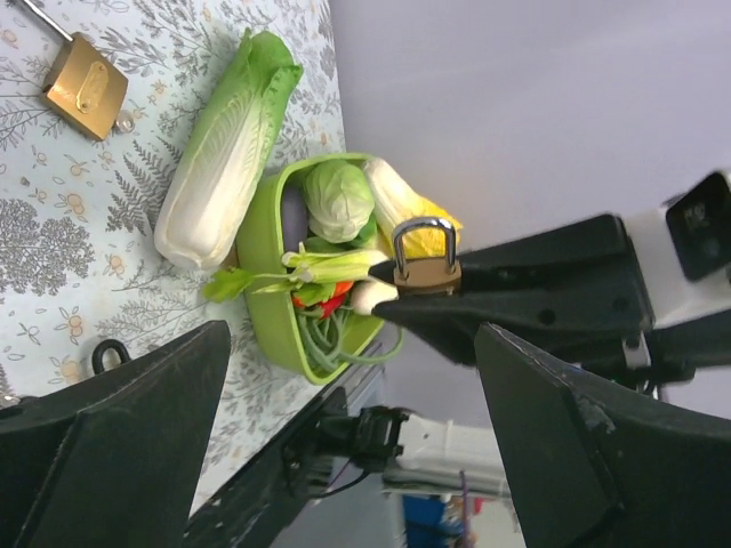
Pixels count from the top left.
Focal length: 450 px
the brass padlock at 430,274 along-axis offset from the gripper tips (metres):
0.05
the brass padlock at 430,274 offset from gripper (L/R) (metres; use signs: + is right):
0.04
